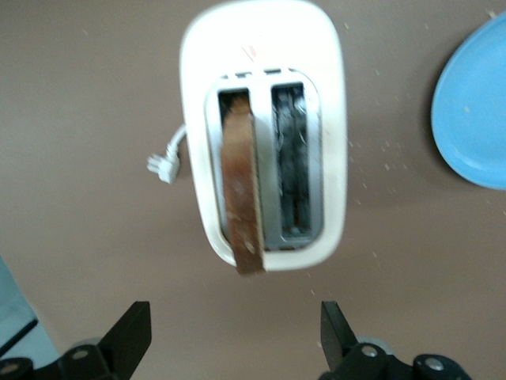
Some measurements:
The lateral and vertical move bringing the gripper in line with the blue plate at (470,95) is 26 cm to the right and 16 cm up.
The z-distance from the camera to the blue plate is 35 cm.
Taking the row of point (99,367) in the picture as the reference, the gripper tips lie above it.
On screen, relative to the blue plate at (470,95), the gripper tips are lower.
